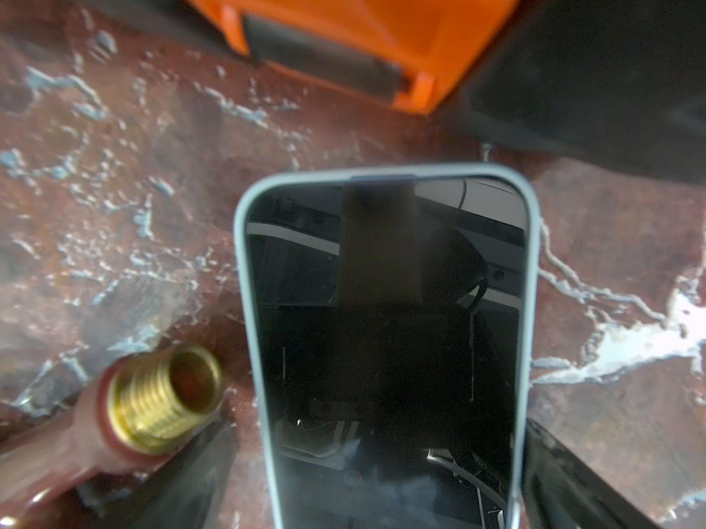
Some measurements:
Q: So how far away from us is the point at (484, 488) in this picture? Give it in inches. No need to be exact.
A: 3 inches.
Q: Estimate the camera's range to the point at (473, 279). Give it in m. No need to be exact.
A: 0.08 metres.
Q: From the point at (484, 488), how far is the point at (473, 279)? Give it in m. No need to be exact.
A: 0.06 metres.
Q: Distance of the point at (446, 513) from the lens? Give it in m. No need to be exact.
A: 0.09 metres.
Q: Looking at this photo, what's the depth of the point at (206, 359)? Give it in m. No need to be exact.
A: 0.08 metres.
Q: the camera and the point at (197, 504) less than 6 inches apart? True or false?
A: True.
